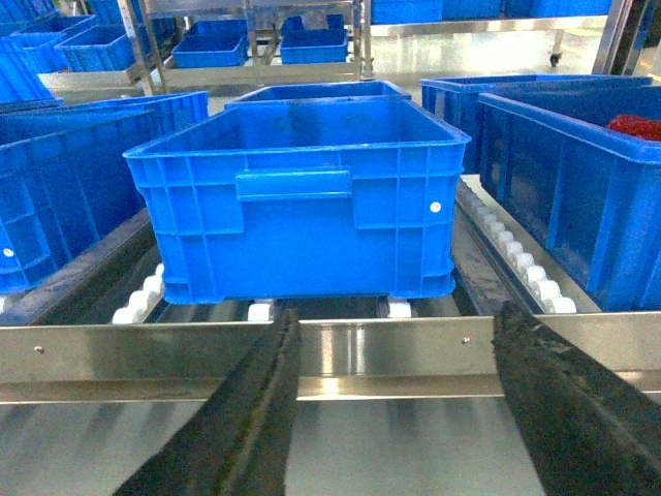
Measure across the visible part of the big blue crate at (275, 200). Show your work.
Physical span ≈ 29.3 cm
Edge pixels: (147, 204), (454, 196)
Apparent span = √((454 − 147)² + (204 − 196)²) = 307 px
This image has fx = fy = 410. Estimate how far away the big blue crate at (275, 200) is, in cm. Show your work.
Distance from the camera = focal length × physical span ÷ apparent span = 410 × 29.3 ÷ 307 = 39.1 cm
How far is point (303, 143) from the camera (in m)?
0.791
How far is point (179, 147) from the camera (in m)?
0.486
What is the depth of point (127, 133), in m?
0.708
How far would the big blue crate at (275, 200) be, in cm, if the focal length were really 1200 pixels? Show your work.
Distance from the camera = focal length × physical span ÷ apparent span = 1200 × 29.3 ÷ 307 = 114.5 cm
